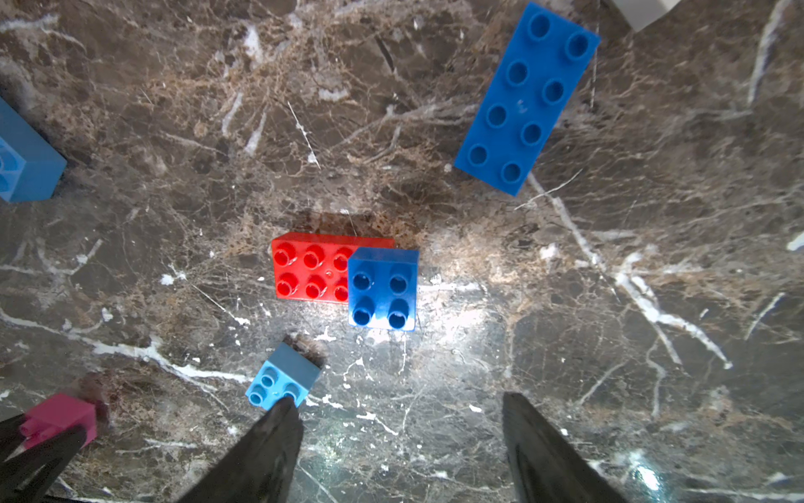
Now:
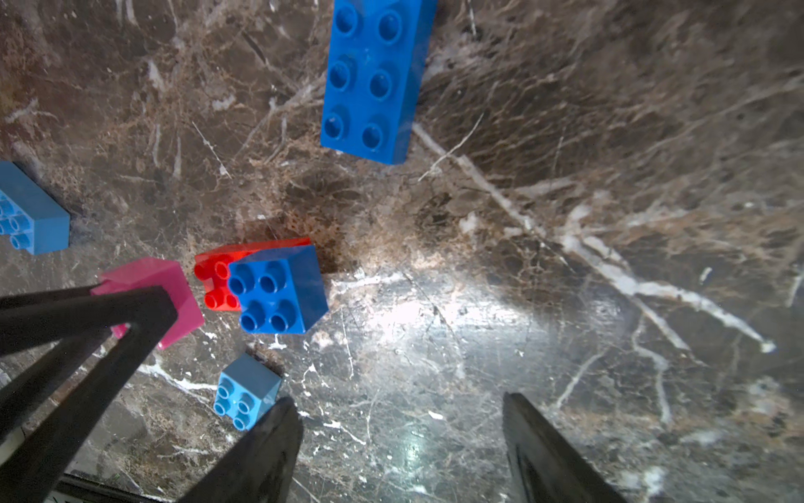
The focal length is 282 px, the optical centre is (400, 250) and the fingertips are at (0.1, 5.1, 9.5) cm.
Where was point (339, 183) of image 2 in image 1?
[439, 196]
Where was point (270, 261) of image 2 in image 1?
[398, 263]
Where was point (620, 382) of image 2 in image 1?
[630, 385]
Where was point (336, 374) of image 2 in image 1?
[385, 368]
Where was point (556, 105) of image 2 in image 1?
[637, 176]
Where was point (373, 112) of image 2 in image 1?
[519, 153]
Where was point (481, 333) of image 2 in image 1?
[534, 340]
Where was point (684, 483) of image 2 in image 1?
[655, 460]
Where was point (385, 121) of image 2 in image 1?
[527, 162]
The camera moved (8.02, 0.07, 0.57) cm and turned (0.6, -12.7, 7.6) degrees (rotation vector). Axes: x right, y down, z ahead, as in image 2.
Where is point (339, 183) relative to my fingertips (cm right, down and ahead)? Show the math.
Match in image 1: (439, 196)
Lens distortion: small
Without the rotation = (439, 196) rotated by (-0.6, 12.7, -7.6) degrees = (498, 187)
Shift in x = 498 - 339 = 159 px
Pixels from centre = 498 - 400 = 98 px
Depth = (focal length × move right - pixels from centre × move ahead) / shift = (282 × 8.02 - 98 × 0.57) / 159 = (2261.64 - 55.86) / 159 = 2205.78 / 159 = 13.9 cm
Right of the camera ≈ -3.0 cm
Down from the camera ≈ -3.1 cm
From the fingertips = (right, down, depth) - fingertips = (-3.0, -3.1, 13.9) - (0.1, 5.1, 9.5) = (-3.1, -8.2, 4.4) cm
Between the fingers? no
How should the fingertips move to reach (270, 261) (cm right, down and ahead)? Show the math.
Match in image 1: (398, 263)
Lens distortion: small
Without the rotation = (398, 263) rotated by (-0.6, 12.7, -7.6) degrees = (463, 262)
Shift in x = 463 - 270 = 193 px
Pixels from centre = 463 - 400 = 63 px
Depth = (focal length × move right - pixels from centre × move ahead) / shift = (282 × 8.02 - 63 × 0.57) / 193 = (2261.64 - 35.91) / 193 = 2225.73 / 193 = 11.5 cm
Right of the camera = (x - centre x) × depth / focal length = (270 - 400) × 11.5 / 282 = -5.3 cm
Down from the camera = (y - centre y) × depth / focal length = (261 - 250) × 11.5 / 282 = 0.4 cm
From the fingertips = (right, down, depth) - fingertips = (-5.3, 0.4, 11.5) - (0.1, 5.1, 9.5) = (-5.4, -4.7, 2.0) cm
Between the fingers? no
